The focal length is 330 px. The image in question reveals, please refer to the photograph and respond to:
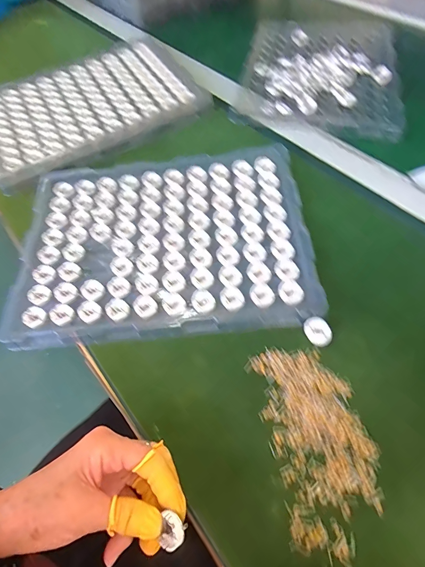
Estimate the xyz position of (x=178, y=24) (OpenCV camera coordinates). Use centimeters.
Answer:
(-8.2, -62.7, 79.0)

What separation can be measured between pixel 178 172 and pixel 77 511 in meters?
0.386

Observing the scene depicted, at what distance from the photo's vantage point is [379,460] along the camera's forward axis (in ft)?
0.896

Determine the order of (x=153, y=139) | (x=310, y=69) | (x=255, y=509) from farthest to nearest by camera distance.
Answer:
(x=310, y=69) > (x=153, y=139) > (x=255, y=509)

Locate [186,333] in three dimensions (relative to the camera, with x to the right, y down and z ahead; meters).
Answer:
(-0.027, 0.052, 0.336)

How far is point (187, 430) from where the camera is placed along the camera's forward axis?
0.300 metres

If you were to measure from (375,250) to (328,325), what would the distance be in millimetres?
113

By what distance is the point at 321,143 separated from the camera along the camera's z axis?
47.1 centimetres

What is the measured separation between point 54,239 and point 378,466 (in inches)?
16.76

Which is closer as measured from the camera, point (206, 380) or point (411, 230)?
point (206, 380)

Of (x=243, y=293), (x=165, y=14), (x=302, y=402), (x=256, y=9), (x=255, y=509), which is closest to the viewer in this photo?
(x=255, y=509)

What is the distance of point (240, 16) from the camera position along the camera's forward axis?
2.782 feet

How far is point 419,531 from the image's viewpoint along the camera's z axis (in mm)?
248

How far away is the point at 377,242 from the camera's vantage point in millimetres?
373

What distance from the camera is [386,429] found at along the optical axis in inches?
11.22

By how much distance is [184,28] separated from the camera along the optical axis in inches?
31.80

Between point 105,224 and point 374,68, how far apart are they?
0.527 m

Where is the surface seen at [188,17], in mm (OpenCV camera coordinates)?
(-58, -640, 785)

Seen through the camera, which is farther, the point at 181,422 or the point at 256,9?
the point at 256,9

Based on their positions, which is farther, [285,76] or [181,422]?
[285,76]

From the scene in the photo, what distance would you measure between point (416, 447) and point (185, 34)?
3.195 feet

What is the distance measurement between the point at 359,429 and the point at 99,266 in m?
0.322

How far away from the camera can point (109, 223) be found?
41.9 centimetres
